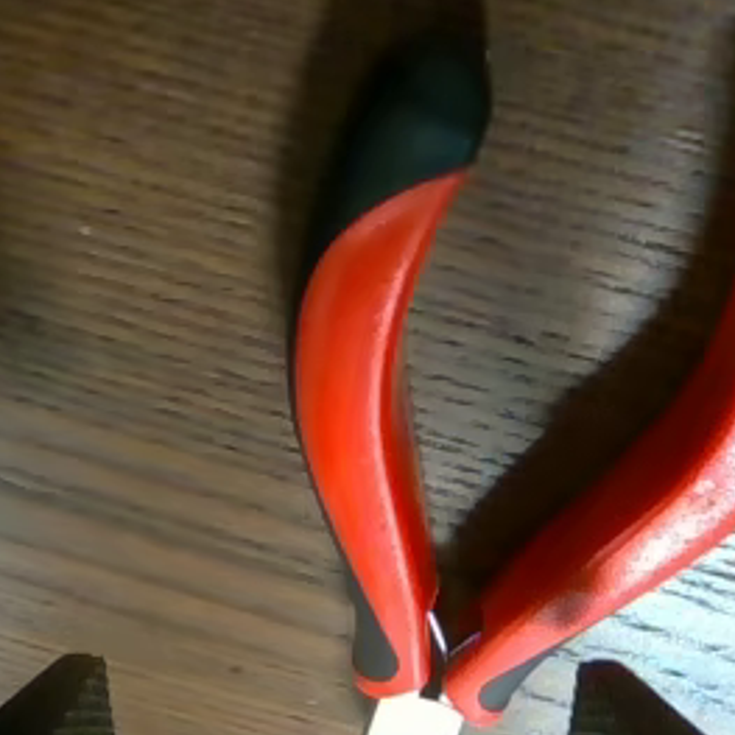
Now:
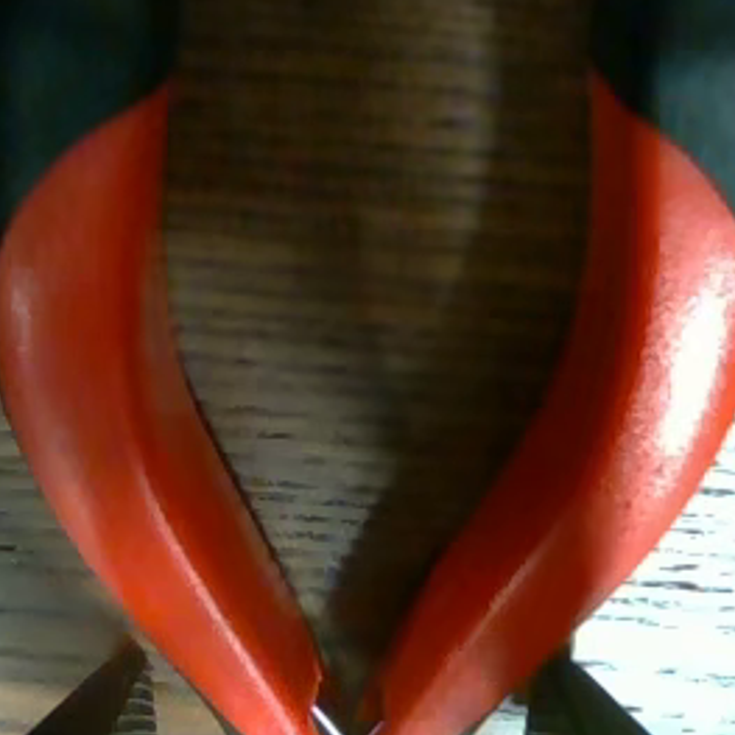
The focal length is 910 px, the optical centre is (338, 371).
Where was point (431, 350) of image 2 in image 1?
[592, 361]
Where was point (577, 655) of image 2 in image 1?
[639, 619]
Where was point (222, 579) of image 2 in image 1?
[407, 498]
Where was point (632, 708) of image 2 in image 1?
[677, 676]
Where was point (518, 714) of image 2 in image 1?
[577, 661]
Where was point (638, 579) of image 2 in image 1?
[704, 568]
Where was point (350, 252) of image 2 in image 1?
[552, 280]
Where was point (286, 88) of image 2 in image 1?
[539, 160]
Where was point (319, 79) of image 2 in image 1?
[564, 159]
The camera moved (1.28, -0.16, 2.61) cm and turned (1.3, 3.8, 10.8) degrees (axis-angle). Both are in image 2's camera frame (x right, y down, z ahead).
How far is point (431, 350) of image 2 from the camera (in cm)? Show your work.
In image 1: (592, 361)
Lens distortion: small
Corrected for the turn = (592, 361) rotated by (-1.3, -3.8, -10.8) degrees = (524, 341)
Parallax in x = 524 - 431 = 93 px
Pixels from centre = 524 - 338 = 186 px
Depth = (focal length * move right - pixels from centre * move ahead) / parallax = (910 * 1.28 - 186 * 2.61) / 93 = (1164.8 - 485.46) / 93 = 679.34 / 93 = 7.3 cm
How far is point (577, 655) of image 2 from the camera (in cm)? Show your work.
In image 1: (639, 619)
Lens distortion: small
Corrected for the turn = (639, 619) rotated by (-1.3, -3.8, -10.8) degrees = (617, 581)
Parallax in y = 581 - 655 = -74 px
Pixels from centre = 581 - 371 = 210 px
Depth = (focal length * move down - pixels from centre * move ahead) / parallax = (910 * (-0.16) - 210 * 2.61) / (-74) = (-145.6 - 548.1) / (-74) = -693.7 / (-74) = 9.4 cm
